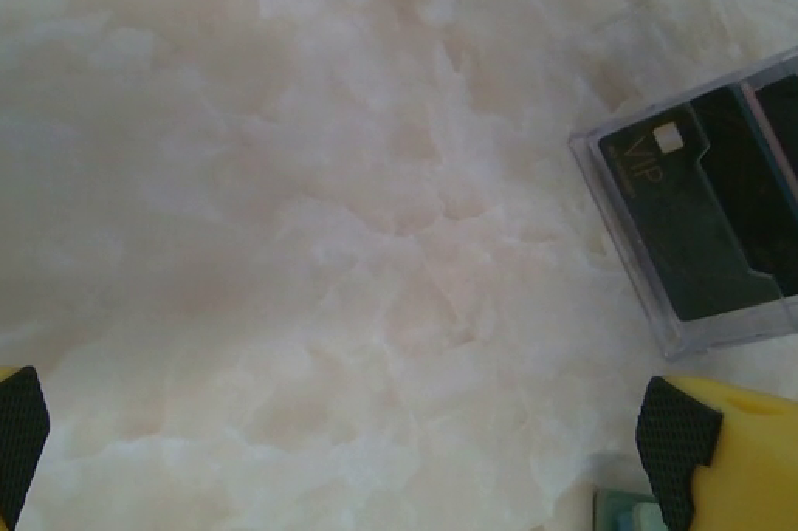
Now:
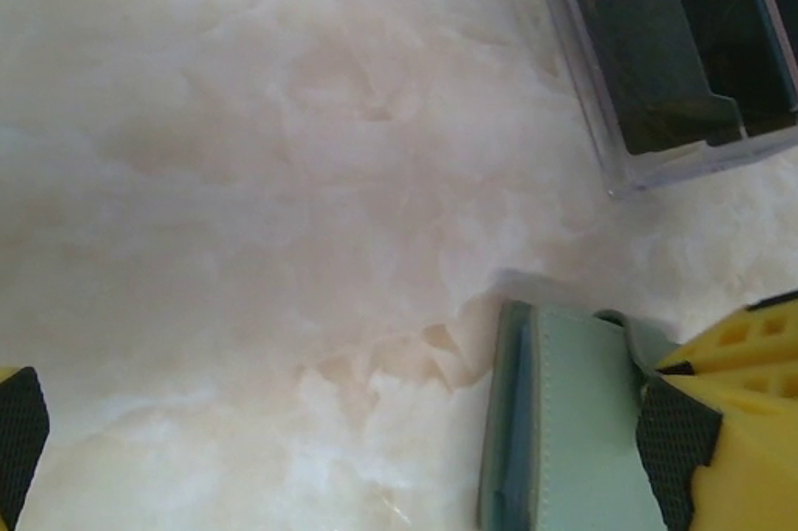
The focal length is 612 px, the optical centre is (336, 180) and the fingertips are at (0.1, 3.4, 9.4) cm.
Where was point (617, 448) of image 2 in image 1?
out of view
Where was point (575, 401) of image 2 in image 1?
out of view
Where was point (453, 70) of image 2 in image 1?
[518, 276]
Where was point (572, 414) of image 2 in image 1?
out of view
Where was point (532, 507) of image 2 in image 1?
out of view
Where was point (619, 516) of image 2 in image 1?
out of view
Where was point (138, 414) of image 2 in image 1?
out of view
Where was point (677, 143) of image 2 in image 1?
[725, 309]
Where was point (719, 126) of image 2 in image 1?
[762, 297]
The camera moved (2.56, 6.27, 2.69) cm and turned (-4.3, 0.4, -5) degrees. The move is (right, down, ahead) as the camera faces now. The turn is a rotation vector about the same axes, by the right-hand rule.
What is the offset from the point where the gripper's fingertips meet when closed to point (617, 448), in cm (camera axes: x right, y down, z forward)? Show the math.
In image 1: out of view, so can't triangulate
Depth by eye ≈ 18.3 cm
Right of the camera = (x - centre x) × depth / focal length = (617 - 336) × 18.3 / 612 = 8.4 cm
Down from the camera = (y - centre y) × depth / focal length = (448 - 180) × 18.3 / 612 = 8.0 cm
From the fingertips = (right, down, depth) - fingertips = (8.4, 8.0, 18.3) - (0.1, 3.4, 9.4) = (8.3, 4.6, 8.9) cm
Between the fingers? no
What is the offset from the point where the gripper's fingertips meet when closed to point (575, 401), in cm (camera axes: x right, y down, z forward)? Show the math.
In image 1: out of view, so can't triangulate
Depth by eye ≈ 17.9 cm
Right of the camera ≈ 7.1 cm
Down from the camera ≈ 6.6 cm
From the fingertips = (right, down, depth) - fingertips = (7.1, 6.6, 17.9) - (0.1, 3.4, 9.4) = (7.0, 3.2, 8.5) cm
Between the fingers? no
